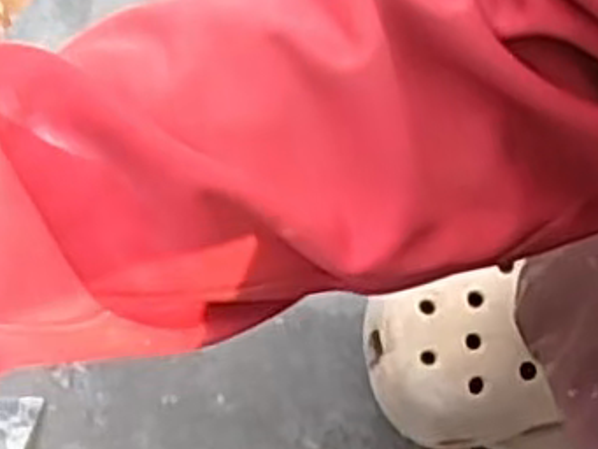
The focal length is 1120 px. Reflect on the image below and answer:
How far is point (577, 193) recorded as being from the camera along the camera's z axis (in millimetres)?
330

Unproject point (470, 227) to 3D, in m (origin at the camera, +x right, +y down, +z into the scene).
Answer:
(0.046, 0.001, 0.311)

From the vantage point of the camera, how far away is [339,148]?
0.287m

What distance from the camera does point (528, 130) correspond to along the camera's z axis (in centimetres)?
31.7

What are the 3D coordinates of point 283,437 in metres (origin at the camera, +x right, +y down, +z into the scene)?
(-0.009, 0.108, 0.568)

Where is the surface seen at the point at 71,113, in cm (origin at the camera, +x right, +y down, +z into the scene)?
(-5.5, -2.7, 26.5)

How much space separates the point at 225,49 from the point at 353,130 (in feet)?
0.127

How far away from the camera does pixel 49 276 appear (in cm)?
25.4

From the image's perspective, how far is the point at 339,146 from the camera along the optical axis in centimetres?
28.7

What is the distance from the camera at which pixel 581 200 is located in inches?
13.04

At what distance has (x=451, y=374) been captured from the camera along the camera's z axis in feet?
1.567

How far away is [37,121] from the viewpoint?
26.2cm

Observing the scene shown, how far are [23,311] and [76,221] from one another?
2.8cm

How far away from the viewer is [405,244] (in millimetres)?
297
